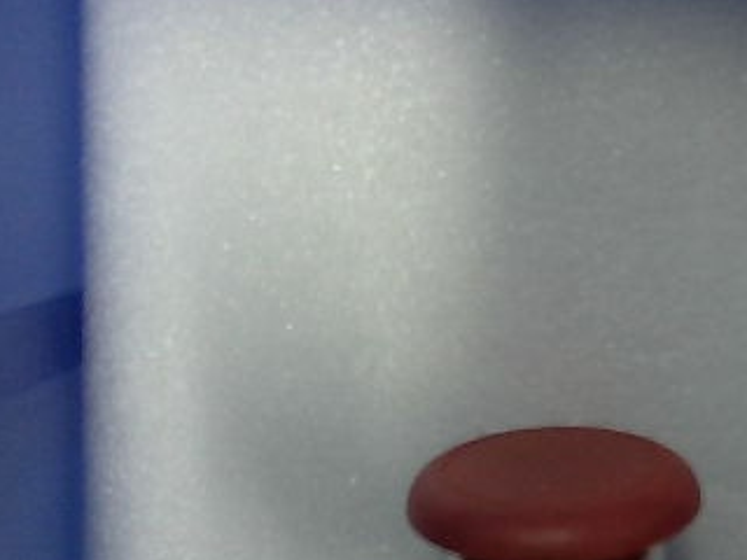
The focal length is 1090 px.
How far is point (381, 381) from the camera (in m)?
0.19
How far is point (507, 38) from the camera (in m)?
0.18
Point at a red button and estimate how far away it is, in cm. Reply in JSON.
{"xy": [542, 507], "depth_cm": 15.1}
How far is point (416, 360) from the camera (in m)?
0.19
